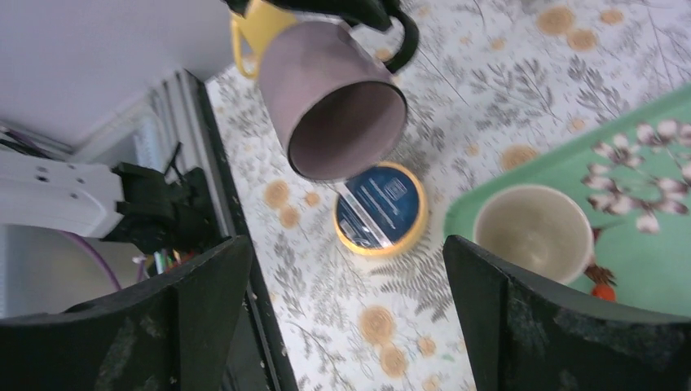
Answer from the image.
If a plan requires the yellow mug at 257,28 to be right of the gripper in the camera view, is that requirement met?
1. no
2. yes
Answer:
1
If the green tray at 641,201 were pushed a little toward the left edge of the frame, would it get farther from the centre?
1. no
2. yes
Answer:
1
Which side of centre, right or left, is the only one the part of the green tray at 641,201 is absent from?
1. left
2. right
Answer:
1
